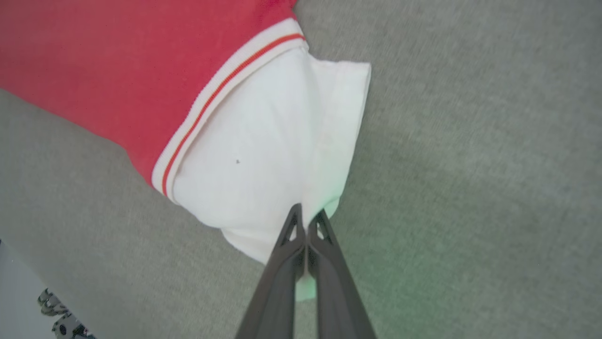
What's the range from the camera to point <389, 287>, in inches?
5.3 in or so.
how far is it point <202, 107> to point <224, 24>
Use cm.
Approximately 5.9 cm.
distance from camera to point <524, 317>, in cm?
11.9 cm, roughly.
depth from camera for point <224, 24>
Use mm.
Maybe 154 mm.
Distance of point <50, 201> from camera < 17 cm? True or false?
False
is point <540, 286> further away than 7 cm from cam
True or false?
True
